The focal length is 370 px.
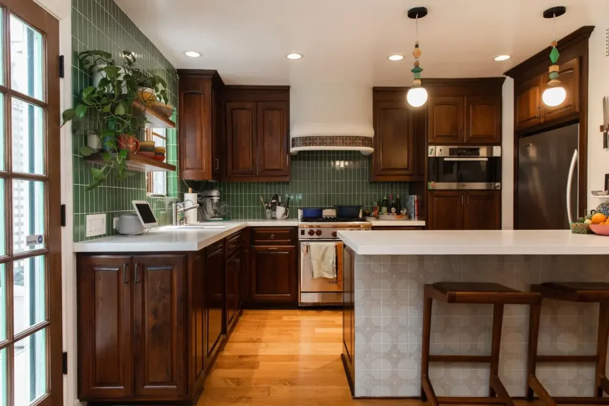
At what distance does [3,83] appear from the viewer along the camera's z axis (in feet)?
4.77

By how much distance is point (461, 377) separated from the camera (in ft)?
6.73

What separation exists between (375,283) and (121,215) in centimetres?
165

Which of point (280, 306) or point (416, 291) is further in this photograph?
point (280, 306)

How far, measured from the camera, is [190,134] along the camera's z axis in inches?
141

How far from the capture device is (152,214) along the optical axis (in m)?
2.56

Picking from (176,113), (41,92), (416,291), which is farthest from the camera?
(176,113)

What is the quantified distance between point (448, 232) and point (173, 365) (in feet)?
5.79

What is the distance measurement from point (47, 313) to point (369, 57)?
2.94m

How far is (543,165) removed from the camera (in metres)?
3.27

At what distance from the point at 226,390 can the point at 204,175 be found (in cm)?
203

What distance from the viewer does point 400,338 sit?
2.04 m

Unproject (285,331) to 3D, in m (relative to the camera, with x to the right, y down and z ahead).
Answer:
(-0.16, 1.10, 3.18)

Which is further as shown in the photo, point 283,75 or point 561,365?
point 283,75

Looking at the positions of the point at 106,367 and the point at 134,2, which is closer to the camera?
the point at 106,367

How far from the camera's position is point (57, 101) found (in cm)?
178

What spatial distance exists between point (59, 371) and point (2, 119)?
1.18m

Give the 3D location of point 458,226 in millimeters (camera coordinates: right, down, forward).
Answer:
(1619, 249, 3885)

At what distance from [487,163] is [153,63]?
332cm

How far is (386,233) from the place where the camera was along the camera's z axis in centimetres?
223

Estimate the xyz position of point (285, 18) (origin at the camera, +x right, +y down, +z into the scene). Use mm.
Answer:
(-131, -1257, 2518)

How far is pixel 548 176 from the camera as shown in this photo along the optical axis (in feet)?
10.5

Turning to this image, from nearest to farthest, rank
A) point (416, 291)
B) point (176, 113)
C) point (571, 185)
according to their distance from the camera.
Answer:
point (416, 291) < point (571, 185) < point (176, 113)
